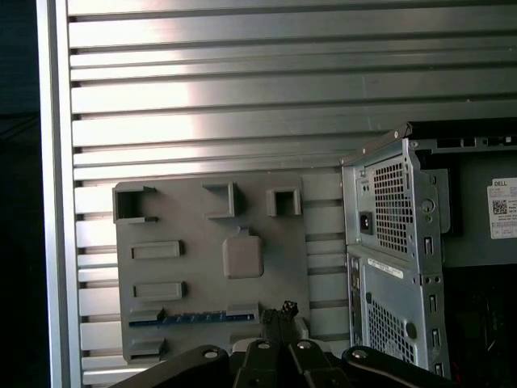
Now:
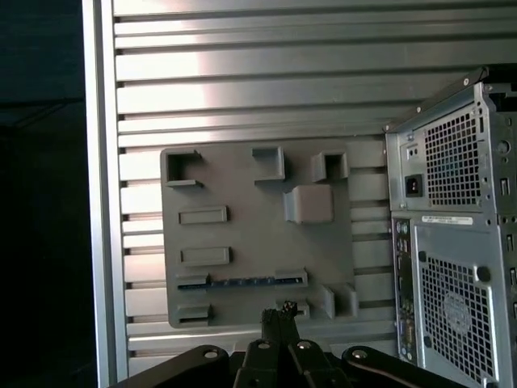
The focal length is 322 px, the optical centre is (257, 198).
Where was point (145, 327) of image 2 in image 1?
[99, 361]
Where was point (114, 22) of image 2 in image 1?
[70, 54]
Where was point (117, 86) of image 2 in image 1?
[73, 119]
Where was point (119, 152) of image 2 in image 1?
[75, 185]
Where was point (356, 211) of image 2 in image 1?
[313, 244]
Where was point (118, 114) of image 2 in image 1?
[73, 147]
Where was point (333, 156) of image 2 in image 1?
[284, 193]
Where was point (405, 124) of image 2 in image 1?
[357, 161]
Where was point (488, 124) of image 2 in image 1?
[412, 182]
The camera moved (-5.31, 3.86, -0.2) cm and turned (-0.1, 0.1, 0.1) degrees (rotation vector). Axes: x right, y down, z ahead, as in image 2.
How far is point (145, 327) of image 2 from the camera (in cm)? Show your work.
Match in image 1: (99, 361)
Lens distortion: small
Without the rotation = (99, 361) rotated by (0.1, -0.1, -0.1) degrees = (99, 361)
Disparity in x = 99 − 145 = -46 px
Pixels from centre = 99 − 257 = -158 px
Depth = (focal length × move right − pixels from centre × move ahead) / disparity = (322 × (-5.31) − (-158) × (-0.2)) / (-46) = (-1709.82 − 31.6) / (-46) = -1741.42 / (-46) = 37.9 cm
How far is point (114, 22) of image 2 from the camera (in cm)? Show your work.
Match in image 1: (70, 54)
Lens distortion: small
Without the rotation = (70, 54) rotated by (0.1, -0.1, -0.1) degrees = (69, 54)
Disparity in x = 69 − 114 = -45 px
Pixels from centre = 69 − 257 = -188 px
Depth = (focal length × move right − pixels from centre × move ahead) / disparity = (322 × (-5.31) − (-188) × (-0.2)) / (-45) = (-1709.82 − 37.6) / (-45) = -1747.42 / (-45) = 38.8 cm
